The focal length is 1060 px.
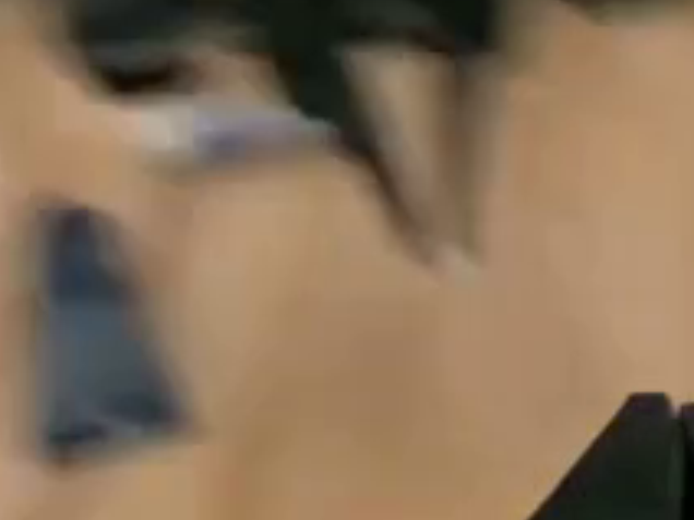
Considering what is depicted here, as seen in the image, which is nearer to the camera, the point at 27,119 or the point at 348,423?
the point at 348,423

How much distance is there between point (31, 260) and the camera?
43.2cm

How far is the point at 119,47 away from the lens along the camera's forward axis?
12.78 inches

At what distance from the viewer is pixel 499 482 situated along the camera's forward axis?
12.61 inches

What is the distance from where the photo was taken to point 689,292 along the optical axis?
0.384 meters

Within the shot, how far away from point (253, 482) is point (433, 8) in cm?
14.9

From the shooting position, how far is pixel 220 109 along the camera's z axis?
0.509m

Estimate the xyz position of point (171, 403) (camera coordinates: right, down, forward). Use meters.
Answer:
(-0.054, 0.046, 0.361)

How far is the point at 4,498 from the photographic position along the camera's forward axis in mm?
337

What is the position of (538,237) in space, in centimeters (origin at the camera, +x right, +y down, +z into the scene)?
(7.7, -0.9, 42.1)

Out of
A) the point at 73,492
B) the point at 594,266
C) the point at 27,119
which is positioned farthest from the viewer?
the point at 27,119

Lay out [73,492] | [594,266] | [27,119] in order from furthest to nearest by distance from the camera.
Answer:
[27,119] → [594,266] → [73,492]

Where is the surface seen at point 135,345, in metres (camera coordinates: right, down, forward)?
(-0.066, 0.028, 0.369)

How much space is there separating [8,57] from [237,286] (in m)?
0.233

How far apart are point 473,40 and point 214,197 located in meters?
0.182

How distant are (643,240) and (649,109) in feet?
0.355

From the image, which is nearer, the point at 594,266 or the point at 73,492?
the point at 73,492

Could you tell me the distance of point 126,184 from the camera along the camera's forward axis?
1.541 ft

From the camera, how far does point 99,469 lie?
1.120 feet

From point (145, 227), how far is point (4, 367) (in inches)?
3.34

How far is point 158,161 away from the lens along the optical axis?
1.584 feet

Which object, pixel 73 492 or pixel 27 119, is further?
pixel 27 119

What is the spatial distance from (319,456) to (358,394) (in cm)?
2.8
